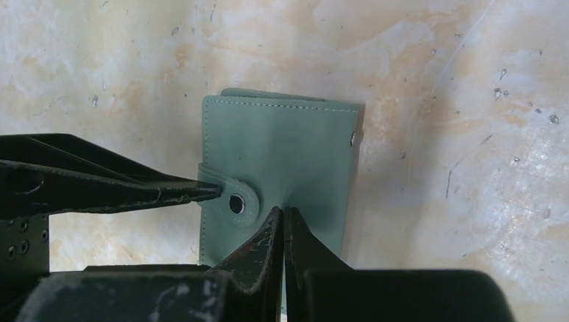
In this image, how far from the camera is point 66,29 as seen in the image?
23.0cm

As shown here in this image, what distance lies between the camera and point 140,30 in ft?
0.652

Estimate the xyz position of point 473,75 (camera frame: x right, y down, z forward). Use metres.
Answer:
(0.075, -0.034, 0.124)

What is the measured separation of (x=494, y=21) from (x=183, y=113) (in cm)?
15.9

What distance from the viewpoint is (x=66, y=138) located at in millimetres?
148

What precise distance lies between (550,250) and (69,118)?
0.975ft

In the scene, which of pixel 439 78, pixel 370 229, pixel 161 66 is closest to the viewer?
pixel 439 78

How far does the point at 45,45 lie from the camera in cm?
24.2

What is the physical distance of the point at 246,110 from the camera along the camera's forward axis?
0.528 feet

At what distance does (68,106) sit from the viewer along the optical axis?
0.240 meters

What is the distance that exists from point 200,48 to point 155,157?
0.246 feet

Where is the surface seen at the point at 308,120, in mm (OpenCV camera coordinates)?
(11, -19, 147)

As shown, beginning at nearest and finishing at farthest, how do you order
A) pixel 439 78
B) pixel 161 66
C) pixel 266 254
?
pixel 266 254, pixel 439 78, pixel 161 66

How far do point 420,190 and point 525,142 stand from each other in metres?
0.043

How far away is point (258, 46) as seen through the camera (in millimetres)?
164

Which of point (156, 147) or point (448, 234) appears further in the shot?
point (156, 147)

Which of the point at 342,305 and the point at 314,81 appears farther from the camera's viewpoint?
the point at 314,81

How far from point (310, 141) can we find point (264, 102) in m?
0.031

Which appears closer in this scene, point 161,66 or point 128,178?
point 128,178

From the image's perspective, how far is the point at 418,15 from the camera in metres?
0.130

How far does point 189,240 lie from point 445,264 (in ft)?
0.481

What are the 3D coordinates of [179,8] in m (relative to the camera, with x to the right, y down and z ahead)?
(-0.059, -0.086, 0.183)

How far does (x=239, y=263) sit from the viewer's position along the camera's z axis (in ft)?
0.269
